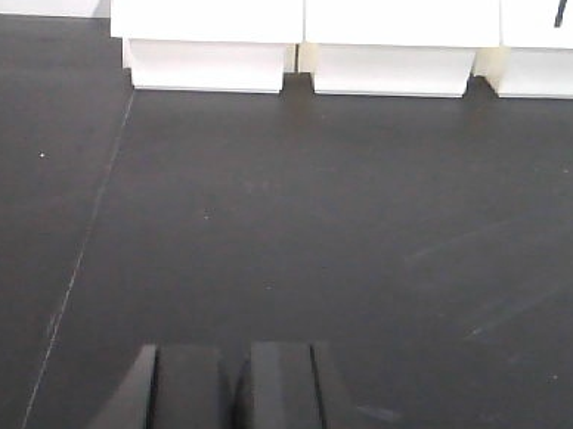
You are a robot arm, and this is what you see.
Input: Compare the depth of pixel (x=433, y=31) and pixel (x=250, y=288); which is closer to the camera?
Output: Pixel (x=250, y=288).
Input: Tell me the distance between pixel (x=120, y=389) and pixel (x=433, y=31).
Output: 557 mm.
Input: How far is pixel (x=115, y=426) to pixel (x=325, y=366)?
Output: 31 mm.
Input: depth of pixel (x=461, y=123)
Output: 607 mm.
Input: Is the distance from the camera to pixel (x=325, y=366) smaller than the distance from the camera to pixel (x=510, y=233)? (yes/no)
Output: Yes.
